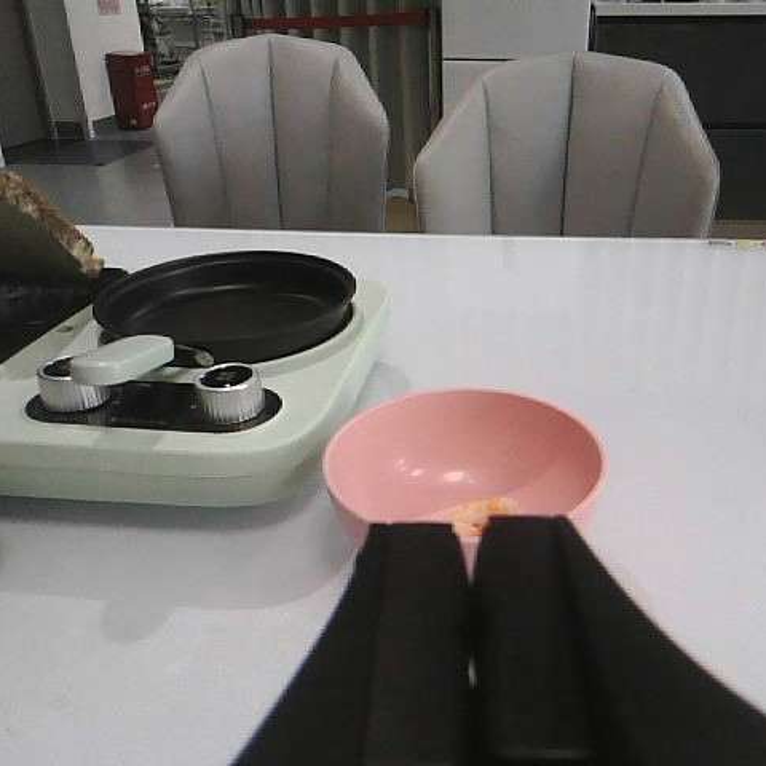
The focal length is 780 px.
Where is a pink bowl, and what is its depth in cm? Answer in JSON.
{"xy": [426, 454], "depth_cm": 42.0}
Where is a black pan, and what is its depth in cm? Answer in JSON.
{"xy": [252, 304], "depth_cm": 55.9}
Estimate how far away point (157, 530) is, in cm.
41.5
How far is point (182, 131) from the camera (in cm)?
164.3
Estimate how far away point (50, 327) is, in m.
0.513
